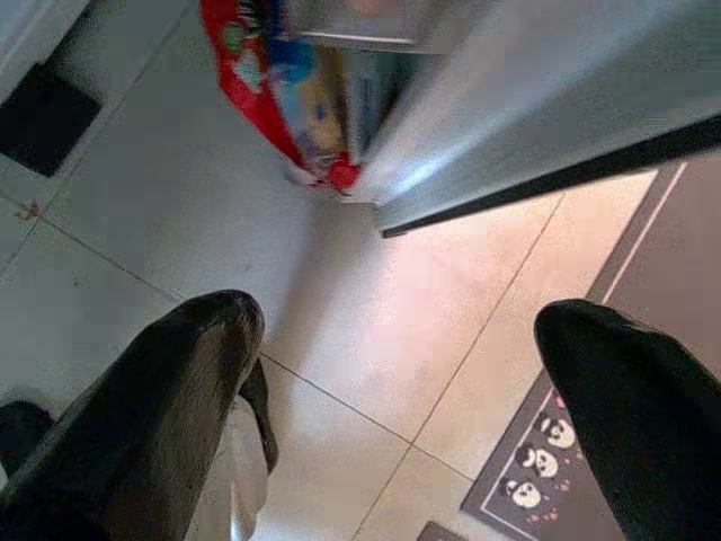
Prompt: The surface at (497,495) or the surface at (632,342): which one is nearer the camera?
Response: the surface at (632,342)

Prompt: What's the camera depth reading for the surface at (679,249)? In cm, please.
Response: approx. 71.6 cm

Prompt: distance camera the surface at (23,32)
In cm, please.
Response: approx. 46.6 cm

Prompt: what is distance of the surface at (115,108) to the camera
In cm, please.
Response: approx. 60.6 cm

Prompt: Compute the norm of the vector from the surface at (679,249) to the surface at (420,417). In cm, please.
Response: approx. 48.3 cm

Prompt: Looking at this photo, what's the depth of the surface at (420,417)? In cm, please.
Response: approx. 68.3 cm

